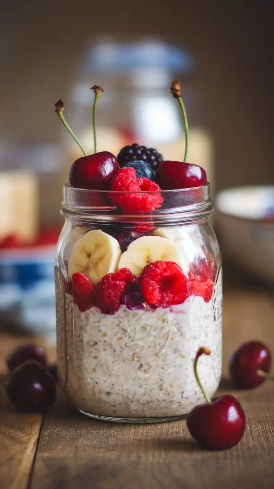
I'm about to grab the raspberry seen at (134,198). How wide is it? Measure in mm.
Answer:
20 mm
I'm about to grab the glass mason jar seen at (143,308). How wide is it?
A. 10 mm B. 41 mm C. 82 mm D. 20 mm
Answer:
C
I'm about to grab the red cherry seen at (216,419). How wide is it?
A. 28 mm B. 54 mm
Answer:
A
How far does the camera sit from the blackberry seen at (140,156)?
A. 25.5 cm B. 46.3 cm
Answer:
B
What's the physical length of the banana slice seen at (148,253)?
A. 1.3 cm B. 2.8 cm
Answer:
B
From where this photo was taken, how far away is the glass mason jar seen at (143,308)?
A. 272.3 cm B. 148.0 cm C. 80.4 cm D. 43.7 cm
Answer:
D
